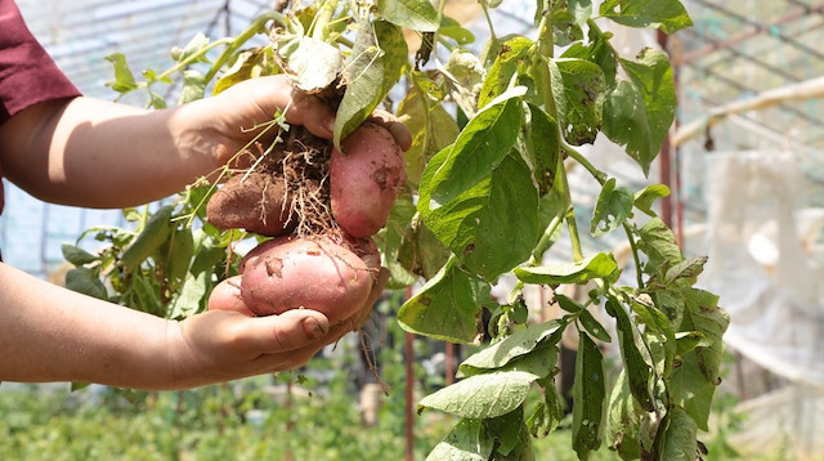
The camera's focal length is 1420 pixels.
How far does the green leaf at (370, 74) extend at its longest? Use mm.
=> 106 millimeters
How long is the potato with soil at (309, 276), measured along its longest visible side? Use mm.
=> 104 millimeters
